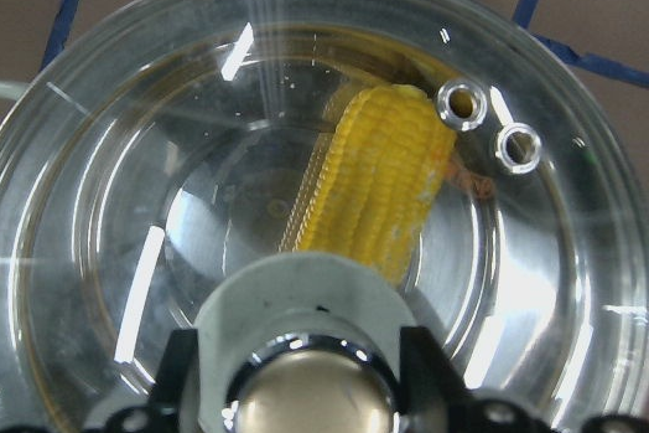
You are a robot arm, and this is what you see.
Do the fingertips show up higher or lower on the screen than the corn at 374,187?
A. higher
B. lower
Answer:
B
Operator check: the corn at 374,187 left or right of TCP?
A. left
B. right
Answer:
B
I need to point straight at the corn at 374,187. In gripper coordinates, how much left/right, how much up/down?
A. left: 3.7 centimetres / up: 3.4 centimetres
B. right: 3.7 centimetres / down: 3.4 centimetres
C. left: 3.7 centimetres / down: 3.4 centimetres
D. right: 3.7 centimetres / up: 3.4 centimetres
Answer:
D
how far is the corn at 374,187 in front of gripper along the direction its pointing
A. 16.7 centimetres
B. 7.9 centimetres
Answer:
B
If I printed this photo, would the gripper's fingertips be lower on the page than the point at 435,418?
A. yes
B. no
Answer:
B
